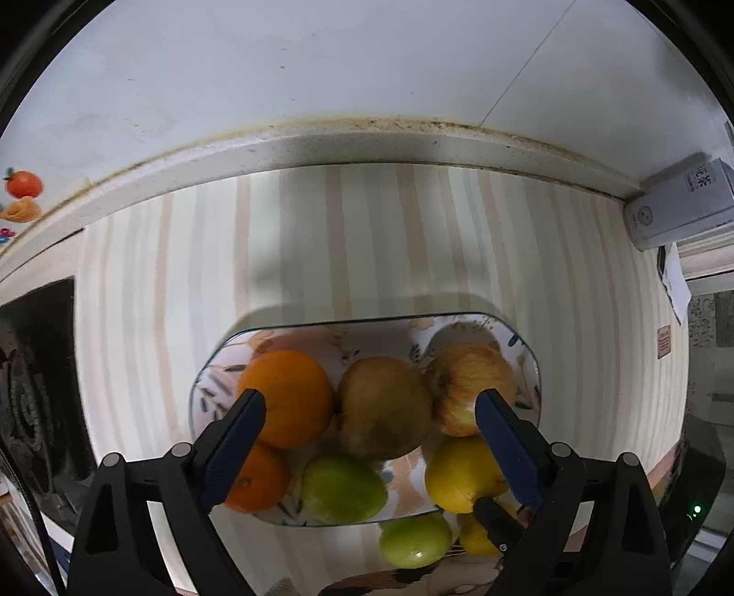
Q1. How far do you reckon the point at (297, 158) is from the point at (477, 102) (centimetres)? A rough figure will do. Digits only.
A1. 16

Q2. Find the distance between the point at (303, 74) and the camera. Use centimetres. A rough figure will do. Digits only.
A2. 13

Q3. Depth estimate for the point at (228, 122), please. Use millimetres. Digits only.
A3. 158

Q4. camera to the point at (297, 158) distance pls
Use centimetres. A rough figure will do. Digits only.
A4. 21

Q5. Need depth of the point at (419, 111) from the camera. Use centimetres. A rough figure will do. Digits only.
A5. 18

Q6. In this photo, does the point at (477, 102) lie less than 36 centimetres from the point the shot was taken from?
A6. yes

